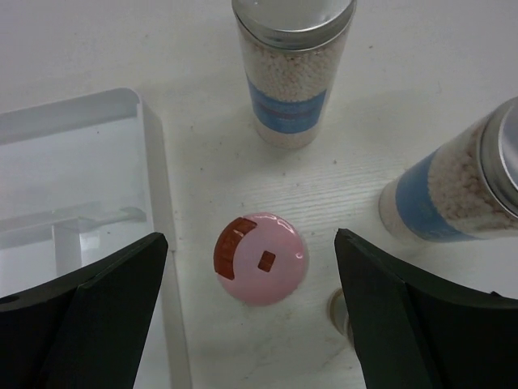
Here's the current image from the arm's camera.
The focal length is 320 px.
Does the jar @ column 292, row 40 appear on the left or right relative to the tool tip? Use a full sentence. To reach the jar @ column 292, row 40, the hand has to go right.
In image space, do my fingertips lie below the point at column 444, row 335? No.
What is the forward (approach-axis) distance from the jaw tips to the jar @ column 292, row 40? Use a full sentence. The along-axis distance from the fingertips to the jar @ column 292, row 40 works out to 6.3 centimeters.
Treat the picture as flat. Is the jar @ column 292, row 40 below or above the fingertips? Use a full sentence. In the picture, the jar @ column 292, row 40 is above the fingertips.
